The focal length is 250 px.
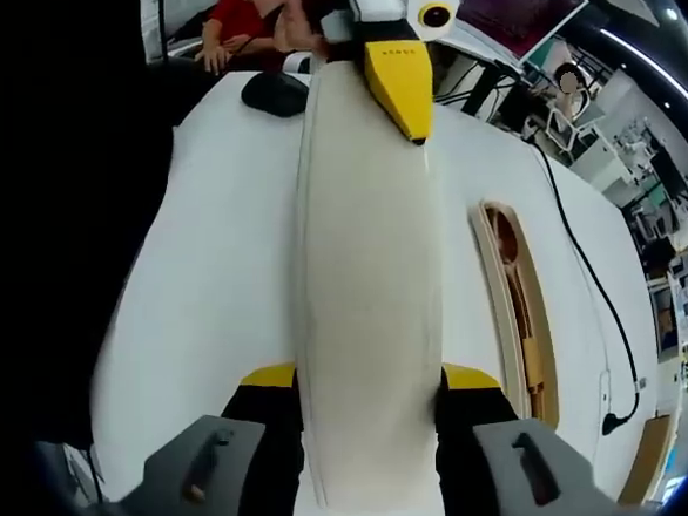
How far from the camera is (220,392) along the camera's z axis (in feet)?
0.419

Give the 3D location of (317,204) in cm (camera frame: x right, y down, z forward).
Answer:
(-1.1, -2.1, 9.6)

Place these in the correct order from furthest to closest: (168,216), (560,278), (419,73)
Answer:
(560,278) → (168,216) → (419,73)

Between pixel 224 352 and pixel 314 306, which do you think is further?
pixel 224 352

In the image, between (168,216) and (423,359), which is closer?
(423,359)

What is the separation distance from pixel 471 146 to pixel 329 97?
0.920 feet

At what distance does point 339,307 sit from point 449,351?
0.118m

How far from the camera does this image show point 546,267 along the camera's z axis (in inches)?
8.72

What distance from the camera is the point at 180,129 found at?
219mm

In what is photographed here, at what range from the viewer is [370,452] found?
0.080 meters

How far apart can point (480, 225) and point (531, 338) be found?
0.383 ft

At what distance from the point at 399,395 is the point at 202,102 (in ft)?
1.237

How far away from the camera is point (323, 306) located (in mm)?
93

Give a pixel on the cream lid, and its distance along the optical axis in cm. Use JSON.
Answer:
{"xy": [363, 287], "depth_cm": 9.1}

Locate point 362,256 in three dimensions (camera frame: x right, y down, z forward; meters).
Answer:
(0.007, -0.001, 0.093)

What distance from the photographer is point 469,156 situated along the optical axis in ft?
0.910

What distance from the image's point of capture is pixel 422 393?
83 millimetres

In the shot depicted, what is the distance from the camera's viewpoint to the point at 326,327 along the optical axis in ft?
0.298
